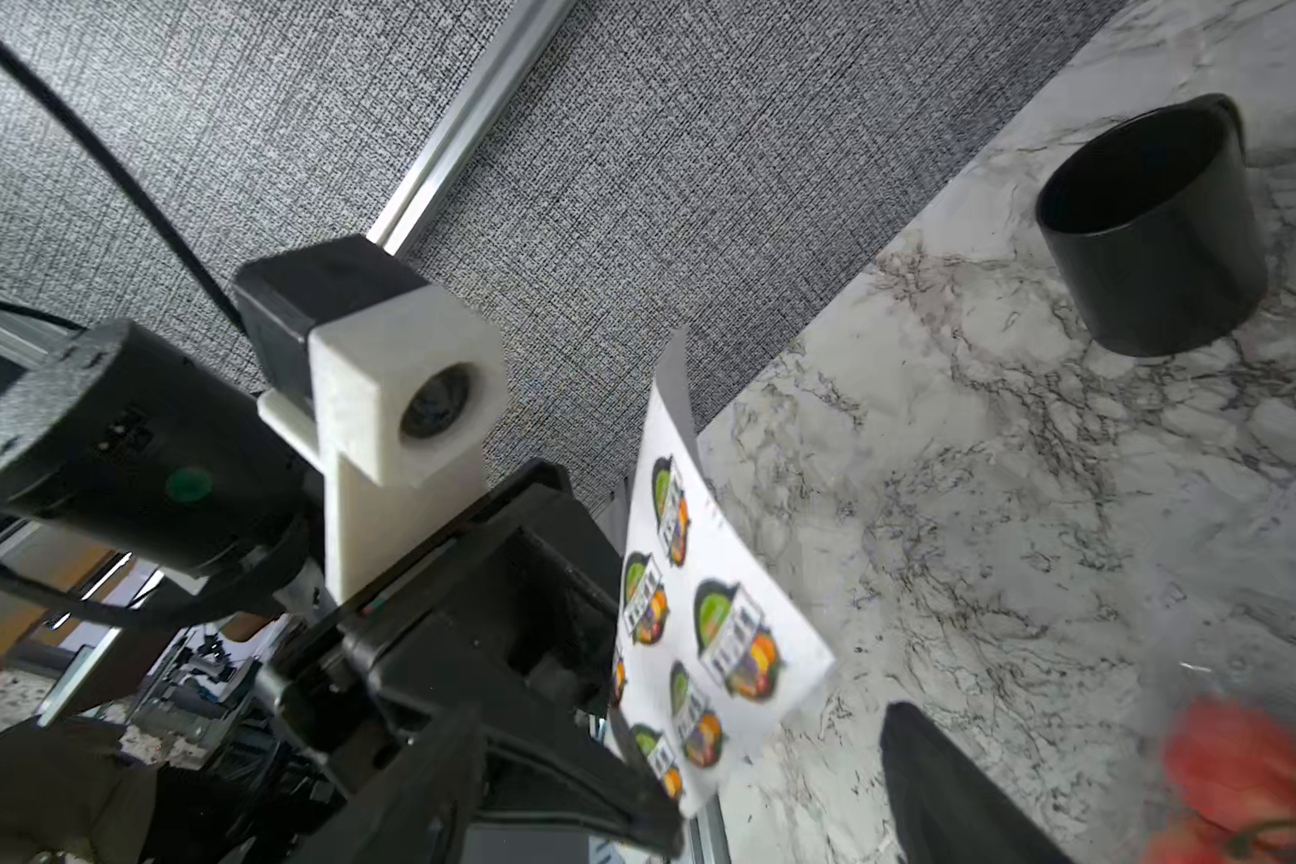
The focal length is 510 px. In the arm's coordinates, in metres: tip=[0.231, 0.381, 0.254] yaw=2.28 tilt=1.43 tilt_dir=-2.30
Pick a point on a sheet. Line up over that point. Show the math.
Sheet: pixel (706, 635)
Spot straight below the gripper: (702, 746)
Gap right in the picture ≈ 0.014 m
Gap up in the picture ≈ 0.009 m
Picture right, in the arm's axes = (cos(yaw), sin(yaw)) = (cos(2.28), sin(2.28)) = (-0.651, 0.759)
Picture up, in the arm's axes = (-sin(yaw), cos(yaw)) = (-0.759, -0.651)
Move = gap right × picture right + gap up × picture up = 0.014 × (-0.651, 0.759) + 0.009 × (-0.759, -0.651) = (-0.016, 0.005) m
Goal = tip + move = (0.231, 0.381) + (-0.016, 0.005) = (0.215, 0.386) m
Length of the move = √((-0.016)² + 0.005²) = 0.017 m
Lined up to begin with (within 0.02 m)? 0.017 < 0.02, so yes
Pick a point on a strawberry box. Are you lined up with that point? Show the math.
Strawberry box: pixel (1239, 785)
Spot straight below the gripper: (702, 746)
Gap right in the picture ≈ 0.072 m
Gap up in the picture ≈ 0.030 m (measured in the arm's xy plane; from this camera angle, the point appears below the landing spot)
Picture right, in the arm's axes = (cos(yaw), sin(yaw)) = (cos(2.28), sin(2.28)) = (-0.651, 0.759)
Picture up, in the arm's axes = (-sin(yaw), cos(yaw)) = (-0.759, -0.651)
Move = gap right × picture right + gap up × picture up = 0.072 × (-0.651, 0.759) + 0.030 × (-0.759, -0.651) = (-0.070, 0.035) m
Goal = tip + move = (0.231, 0.381) + (-0.070, 0.035) = (0.161, 0.416) m
Length of the move = √((-0.070)² + 0.035²) = 0.078 m
Lined up (within 0.02 m)? 0.078 ≥ 0.02, so no
